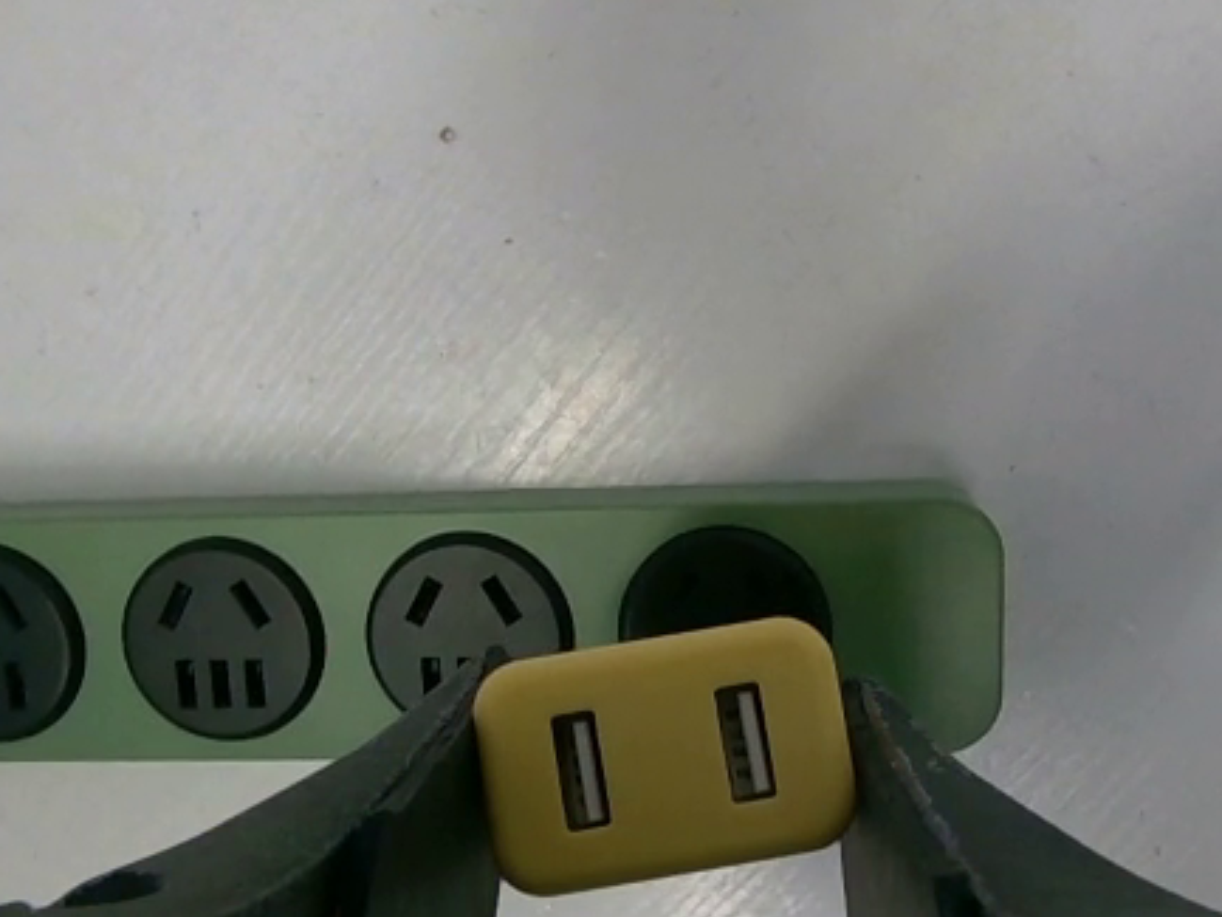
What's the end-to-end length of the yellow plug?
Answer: 4 cm
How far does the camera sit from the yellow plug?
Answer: 12 cm
